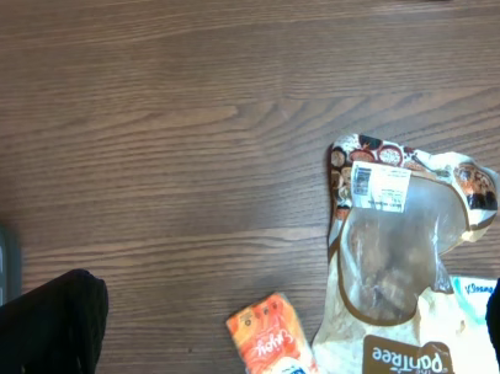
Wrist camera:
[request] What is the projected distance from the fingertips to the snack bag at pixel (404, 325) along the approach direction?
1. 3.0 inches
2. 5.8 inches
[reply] 2. 5.8 inches
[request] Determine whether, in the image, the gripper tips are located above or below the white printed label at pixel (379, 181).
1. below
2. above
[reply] 1. below
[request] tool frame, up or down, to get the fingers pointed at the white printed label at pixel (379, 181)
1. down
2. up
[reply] 1. down
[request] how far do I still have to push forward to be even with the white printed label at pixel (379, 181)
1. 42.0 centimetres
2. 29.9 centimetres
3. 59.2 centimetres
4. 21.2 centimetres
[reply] 4. 21.2 centimetres
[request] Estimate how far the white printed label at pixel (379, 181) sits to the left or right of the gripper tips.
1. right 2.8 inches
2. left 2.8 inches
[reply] 1. right 2.8 inches
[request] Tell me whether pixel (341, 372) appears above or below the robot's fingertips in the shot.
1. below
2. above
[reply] 1. below
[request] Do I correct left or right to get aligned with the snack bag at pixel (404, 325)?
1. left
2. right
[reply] 2. right
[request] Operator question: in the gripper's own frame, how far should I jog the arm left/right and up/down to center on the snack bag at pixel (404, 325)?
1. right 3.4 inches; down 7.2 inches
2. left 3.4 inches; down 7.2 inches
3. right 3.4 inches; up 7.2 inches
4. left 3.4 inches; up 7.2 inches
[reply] 1. right 3.4 inches; down 7.2 inches
